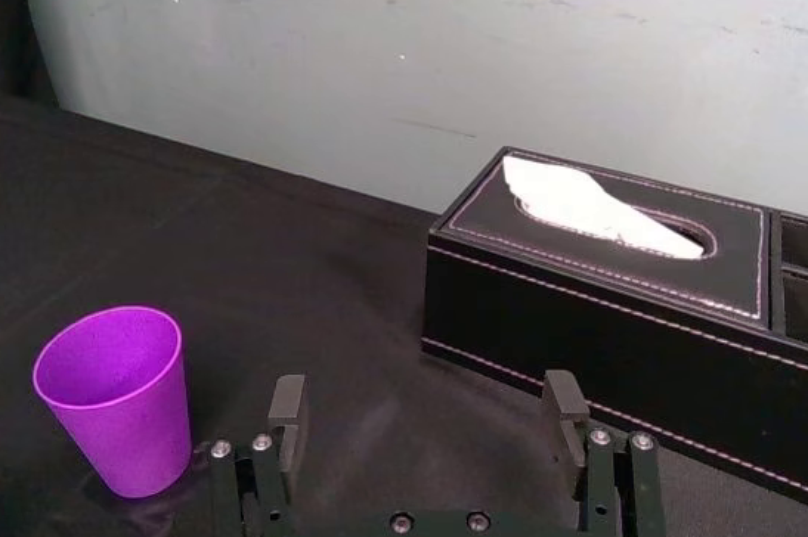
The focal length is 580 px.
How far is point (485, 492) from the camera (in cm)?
29.8
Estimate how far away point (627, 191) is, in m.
0.367
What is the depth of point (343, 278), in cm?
44.4
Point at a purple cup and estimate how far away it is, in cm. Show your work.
Location: (108, 375)
Edges: (78, 320), (187, 464)
Size in the image = √((187 - 78)² + (464 - 320)²) = 181 px
Actual size ≈ 9.3 cm
Depth = focal length · actual size / size in the image = 580 · 9.3 / 181 = 29.8 cm
